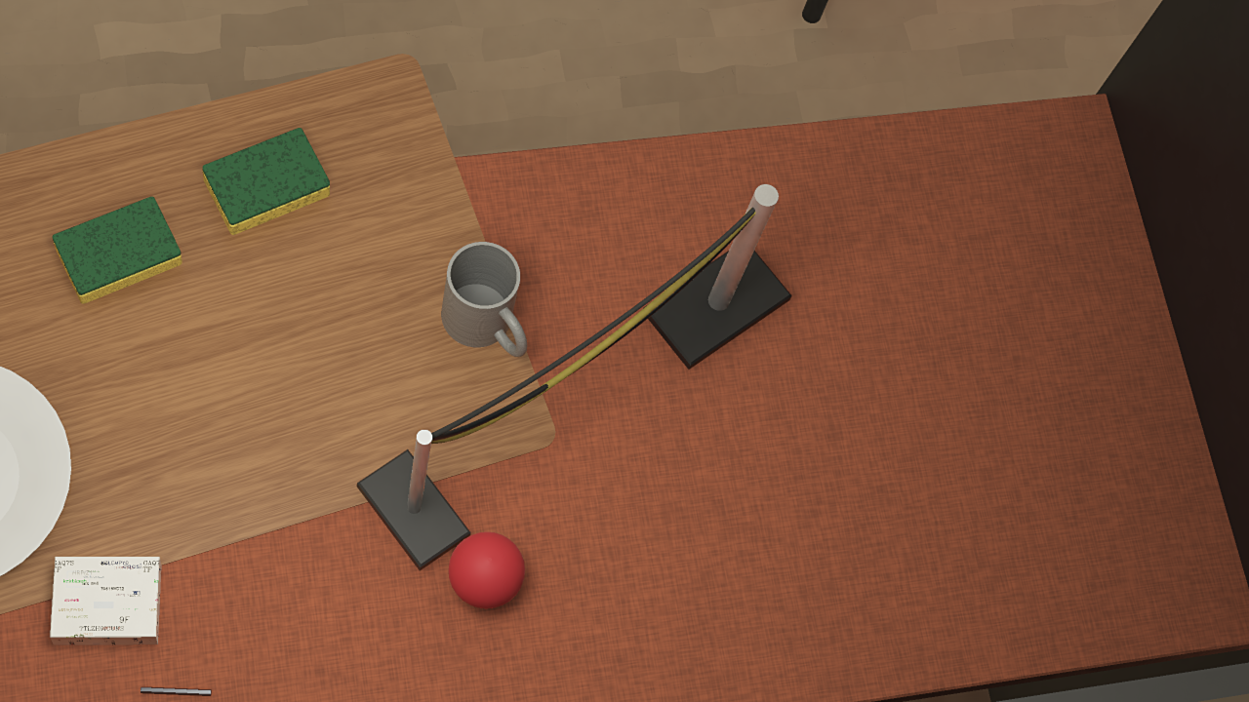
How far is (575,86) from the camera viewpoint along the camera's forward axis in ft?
9.642

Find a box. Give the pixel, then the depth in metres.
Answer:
(105, 601), 1.788 metres

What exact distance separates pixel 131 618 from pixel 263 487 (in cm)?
16.8

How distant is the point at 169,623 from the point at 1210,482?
3.187 ft

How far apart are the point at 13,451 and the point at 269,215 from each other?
0.316m

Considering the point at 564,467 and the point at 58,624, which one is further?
the point at 564,467

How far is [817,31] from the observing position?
3.026m

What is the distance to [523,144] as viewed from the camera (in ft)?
9.495

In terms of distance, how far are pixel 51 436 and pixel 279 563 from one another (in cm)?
22.8

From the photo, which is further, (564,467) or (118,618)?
(564,467)

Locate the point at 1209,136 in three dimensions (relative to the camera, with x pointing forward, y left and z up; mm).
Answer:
(1941, -537, 198)

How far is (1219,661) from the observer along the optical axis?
2045 mm

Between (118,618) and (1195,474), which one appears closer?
(118,618)

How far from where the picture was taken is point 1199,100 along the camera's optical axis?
1.952 m

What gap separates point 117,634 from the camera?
1779 mm

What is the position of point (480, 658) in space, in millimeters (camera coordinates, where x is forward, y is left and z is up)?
(1844, 126, -269)

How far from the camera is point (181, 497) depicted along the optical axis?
73.20 inches

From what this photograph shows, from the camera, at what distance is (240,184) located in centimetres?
194.8
